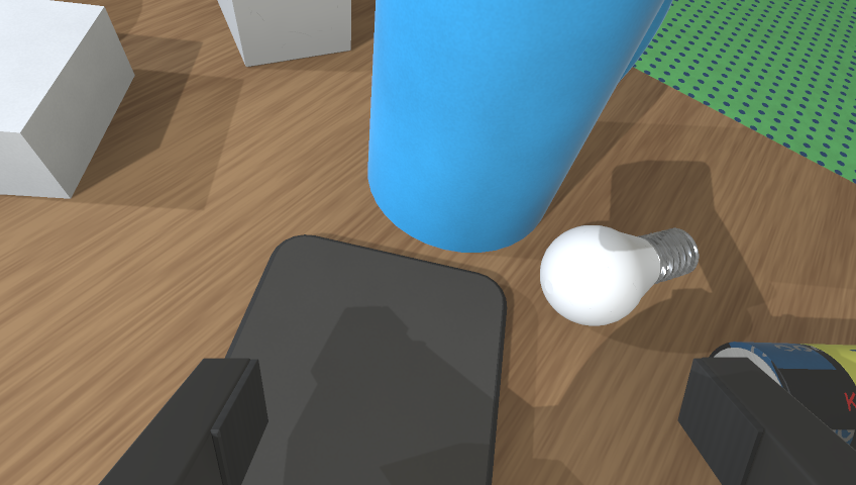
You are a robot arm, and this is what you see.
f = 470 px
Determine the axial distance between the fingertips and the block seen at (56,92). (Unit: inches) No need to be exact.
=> 3 in
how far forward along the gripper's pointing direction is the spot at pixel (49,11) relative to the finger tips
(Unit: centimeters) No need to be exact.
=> 11 cm
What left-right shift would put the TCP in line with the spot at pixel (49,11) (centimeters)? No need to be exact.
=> left 14 cm
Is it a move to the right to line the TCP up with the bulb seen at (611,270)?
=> yes
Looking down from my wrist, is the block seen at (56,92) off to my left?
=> yes
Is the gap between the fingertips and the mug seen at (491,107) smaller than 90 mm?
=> yes
